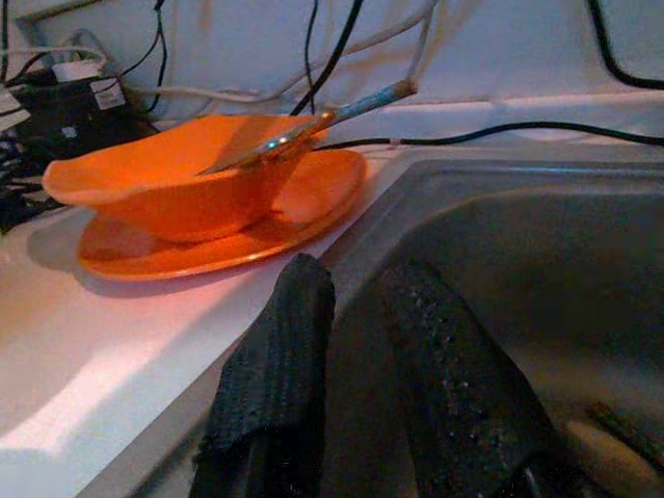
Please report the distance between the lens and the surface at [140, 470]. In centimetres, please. The depth is 14 centimetres.
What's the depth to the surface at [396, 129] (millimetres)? The surface at [396, 129] sits about 407 millimetres away.
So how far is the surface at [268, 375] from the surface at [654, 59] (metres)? 0.37 metres
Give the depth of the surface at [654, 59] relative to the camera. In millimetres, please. 301 millimetres.
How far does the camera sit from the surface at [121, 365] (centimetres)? It's about 20 centimetres away.
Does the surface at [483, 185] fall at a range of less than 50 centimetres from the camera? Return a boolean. true
